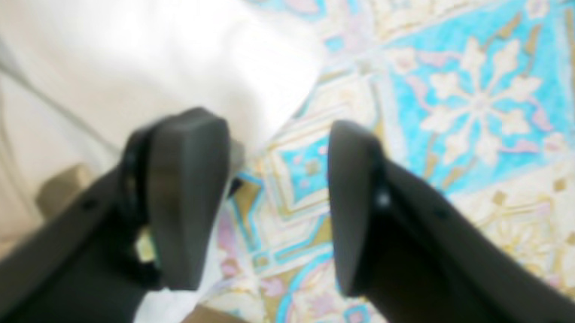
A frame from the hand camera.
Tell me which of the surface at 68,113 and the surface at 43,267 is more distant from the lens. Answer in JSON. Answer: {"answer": "surface at 68,113"}
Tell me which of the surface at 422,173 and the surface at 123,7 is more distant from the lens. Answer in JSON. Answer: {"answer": "surface at 422,173"}
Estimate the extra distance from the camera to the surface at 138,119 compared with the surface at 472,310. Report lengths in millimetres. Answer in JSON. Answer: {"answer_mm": 105}
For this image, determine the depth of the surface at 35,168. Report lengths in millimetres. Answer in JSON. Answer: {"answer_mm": 161}
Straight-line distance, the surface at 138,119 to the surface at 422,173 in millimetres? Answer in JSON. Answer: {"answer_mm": 141}
